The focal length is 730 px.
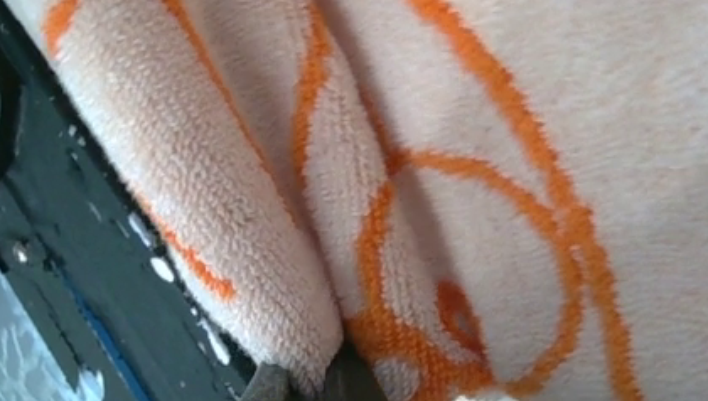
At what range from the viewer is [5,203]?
31.2cm

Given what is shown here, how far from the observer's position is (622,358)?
12.2 centimetres

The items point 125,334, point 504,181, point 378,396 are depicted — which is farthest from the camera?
point 125,334

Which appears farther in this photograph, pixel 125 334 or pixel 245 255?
pixel 125 334

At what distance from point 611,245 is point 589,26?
0.04m

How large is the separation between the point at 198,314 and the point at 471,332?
4.67 inches

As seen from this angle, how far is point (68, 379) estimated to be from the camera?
31.1cm

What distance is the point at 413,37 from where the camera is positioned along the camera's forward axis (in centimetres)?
13.7

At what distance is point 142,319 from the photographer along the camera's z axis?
0.26m

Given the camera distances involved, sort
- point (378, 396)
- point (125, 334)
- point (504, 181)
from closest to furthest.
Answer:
point (378, 396)
point (504, 181)
point (125, 334)

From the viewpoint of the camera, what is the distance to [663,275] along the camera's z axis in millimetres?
114

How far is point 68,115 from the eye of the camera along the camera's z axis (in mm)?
265

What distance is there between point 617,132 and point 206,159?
2.64 inches

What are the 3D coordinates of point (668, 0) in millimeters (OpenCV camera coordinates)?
(47, -30, 112)

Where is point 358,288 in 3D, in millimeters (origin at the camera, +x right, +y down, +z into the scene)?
(1, 17, 135)

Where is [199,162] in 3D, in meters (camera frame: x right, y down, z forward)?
(-0.026, -0.006, 0.125)

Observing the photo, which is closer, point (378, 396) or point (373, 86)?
point (378, 396)

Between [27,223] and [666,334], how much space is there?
0.26m

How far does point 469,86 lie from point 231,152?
0.04 meters

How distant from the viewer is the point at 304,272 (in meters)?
0.13

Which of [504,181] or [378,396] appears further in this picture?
[504,181]

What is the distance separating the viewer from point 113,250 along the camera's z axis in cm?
26.3

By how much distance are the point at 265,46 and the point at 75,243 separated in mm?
175
